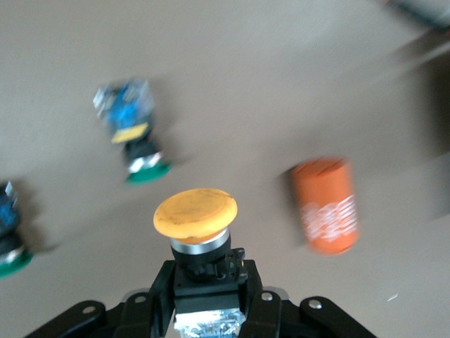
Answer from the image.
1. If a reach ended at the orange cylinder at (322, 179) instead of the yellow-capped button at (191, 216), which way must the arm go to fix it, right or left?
left
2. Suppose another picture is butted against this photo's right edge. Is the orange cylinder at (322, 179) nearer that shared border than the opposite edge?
yes
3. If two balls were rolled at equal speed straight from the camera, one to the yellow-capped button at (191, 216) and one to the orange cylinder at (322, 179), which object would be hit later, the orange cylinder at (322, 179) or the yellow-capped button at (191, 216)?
the orange cylinder
